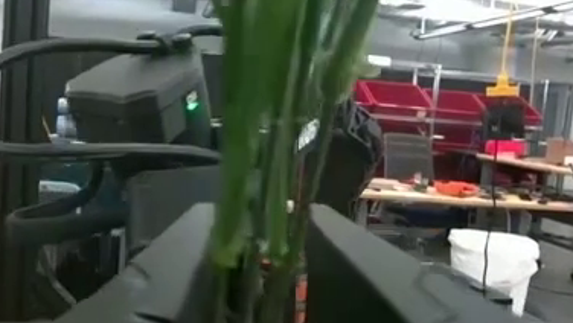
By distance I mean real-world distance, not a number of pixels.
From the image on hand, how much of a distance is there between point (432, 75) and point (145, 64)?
4.704 m

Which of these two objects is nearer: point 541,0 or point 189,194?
point 189,194

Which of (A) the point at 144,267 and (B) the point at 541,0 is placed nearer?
(A) the point at 144,267

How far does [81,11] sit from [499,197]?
374.6 cm

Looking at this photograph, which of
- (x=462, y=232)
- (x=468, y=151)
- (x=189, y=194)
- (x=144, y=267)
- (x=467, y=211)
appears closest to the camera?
(x=144, y=267)

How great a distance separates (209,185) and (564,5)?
537.8 cm

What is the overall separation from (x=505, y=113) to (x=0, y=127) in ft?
14.690

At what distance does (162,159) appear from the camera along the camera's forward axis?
224 millimetres

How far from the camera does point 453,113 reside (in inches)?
171.31

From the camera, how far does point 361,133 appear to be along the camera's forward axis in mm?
540

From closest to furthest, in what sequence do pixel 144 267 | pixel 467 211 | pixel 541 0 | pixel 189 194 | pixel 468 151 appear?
pixel 144 267 < pixel 189 194 < pixel 467 211 < pixel 468 151 < pixel 541 0

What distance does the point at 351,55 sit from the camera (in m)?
0.088

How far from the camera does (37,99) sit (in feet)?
1.533

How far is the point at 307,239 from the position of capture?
102 mm

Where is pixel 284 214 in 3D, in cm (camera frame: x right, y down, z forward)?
(-0.1, 1.0, 9.8)

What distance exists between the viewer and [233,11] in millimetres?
79

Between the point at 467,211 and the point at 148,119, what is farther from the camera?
the point at 467,211

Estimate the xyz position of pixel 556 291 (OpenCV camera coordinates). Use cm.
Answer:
(189.4, 92.0, 386.7)

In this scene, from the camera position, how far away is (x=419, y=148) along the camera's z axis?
4072mm

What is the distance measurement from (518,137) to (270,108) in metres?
4.535

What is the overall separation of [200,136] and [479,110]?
453.8cm

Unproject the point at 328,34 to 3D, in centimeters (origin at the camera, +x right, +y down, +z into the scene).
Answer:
(0.7, -2.2, 8.5)

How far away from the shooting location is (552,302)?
3683 millimetres
